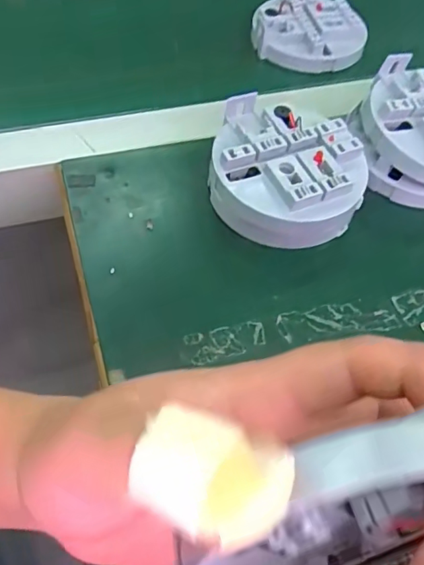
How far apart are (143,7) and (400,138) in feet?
2.227

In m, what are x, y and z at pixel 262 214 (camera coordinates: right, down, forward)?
(0.031, -0.042, 0.328)

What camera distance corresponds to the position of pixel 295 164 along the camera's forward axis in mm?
346

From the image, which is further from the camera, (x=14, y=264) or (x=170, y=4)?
(x=170, y=4)

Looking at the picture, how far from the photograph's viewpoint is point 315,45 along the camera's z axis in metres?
0.475

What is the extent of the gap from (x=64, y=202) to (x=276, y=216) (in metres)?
0.183

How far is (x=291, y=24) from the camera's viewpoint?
0.491m

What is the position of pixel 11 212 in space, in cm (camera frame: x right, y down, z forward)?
(-15.7, -5.5, 40.9)

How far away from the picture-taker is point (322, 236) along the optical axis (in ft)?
1.187

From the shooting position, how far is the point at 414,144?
1.248ft

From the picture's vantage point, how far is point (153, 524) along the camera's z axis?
0.160 metres

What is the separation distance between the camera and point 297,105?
0.465 m

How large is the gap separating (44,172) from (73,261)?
10.6cm

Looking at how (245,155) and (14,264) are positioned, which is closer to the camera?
(245,155)

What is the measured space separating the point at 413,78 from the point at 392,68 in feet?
0.056

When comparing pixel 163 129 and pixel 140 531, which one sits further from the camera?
pixel 163 129

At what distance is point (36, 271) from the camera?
466 millimetres

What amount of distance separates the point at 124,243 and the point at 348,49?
10.35 inches

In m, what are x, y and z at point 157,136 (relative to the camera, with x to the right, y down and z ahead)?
(-0.041, -0.110, 0.399)

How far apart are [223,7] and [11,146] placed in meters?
0.718

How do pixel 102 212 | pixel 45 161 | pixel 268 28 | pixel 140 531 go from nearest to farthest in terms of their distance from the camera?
pixel 140 531, pixel 45 161, pixel 102 212, pixel 268 28

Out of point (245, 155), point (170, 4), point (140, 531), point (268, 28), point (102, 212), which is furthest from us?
point (170, 4)

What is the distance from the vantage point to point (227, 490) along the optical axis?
10.5 cm
